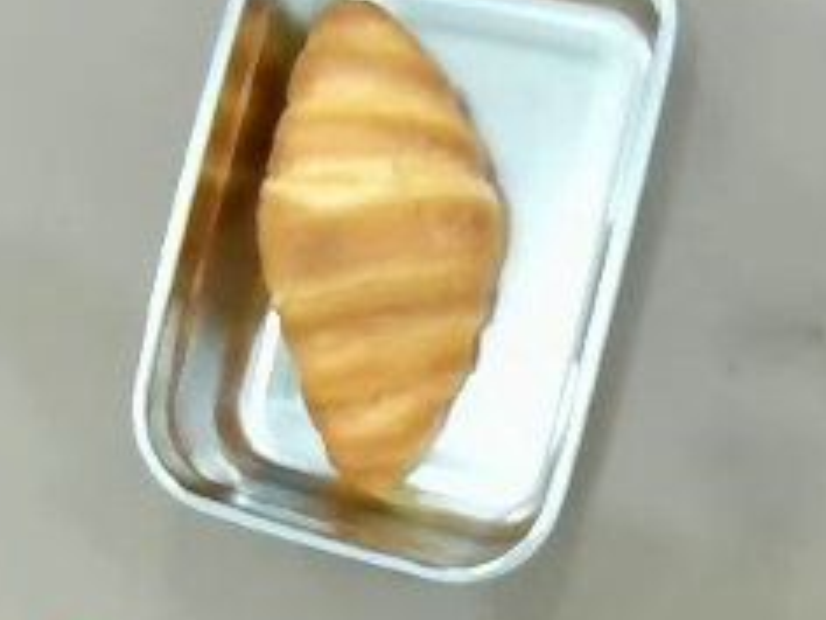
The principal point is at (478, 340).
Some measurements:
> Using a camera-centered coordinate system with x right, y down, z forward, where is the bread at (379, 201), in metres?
(-0.027, -0.039, 0.349)
